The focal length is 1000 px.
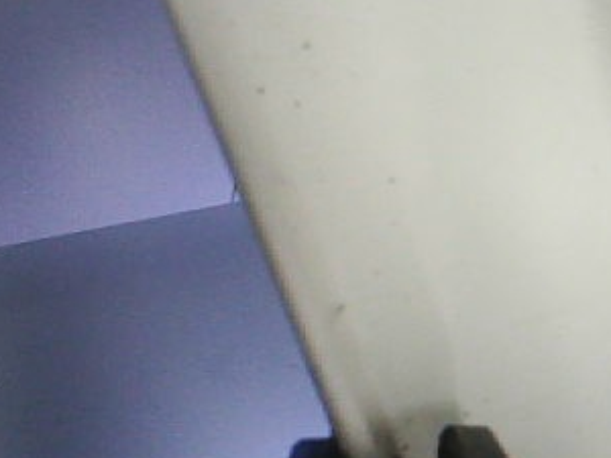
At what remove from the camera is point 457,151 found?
0.138m

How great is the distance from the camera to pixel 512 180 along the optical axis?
0.456 feet

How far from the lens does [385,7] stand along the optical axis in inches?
5.42

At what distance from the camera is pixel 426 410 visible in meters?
0.134

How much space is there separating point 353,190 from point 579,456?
4.9 cm

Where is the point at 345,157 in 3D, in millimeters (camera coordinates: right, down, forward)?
(5, -10, 135)

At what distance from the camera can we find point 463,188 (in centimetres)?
13.8

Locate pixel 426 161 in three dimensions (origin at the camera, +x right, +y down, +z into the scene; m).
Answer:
(0.017, -0.009, 0.137)

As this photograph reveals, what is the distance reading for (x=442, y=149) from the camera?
13.8 cm

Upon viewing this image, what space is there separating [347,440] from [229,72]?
50 millimetres

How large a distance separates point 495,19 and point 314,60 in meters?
0.027

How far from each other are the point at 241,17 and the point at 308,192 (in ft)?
0.080

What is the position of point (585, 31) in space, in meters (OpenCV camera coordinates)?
(0.040, -0.028, 0.142)

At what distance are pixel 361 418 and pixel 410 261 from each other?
0.022 meters

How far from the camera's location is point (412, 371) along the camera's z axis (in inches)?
5.27

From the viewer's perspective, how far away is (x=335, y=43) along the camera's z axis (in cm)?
13.6

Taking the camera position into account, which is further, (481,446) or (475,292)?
(475,292)

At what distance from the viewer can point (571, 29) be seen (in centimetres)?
14.2

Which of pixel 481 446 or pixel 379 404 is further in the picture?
pixel 379 404
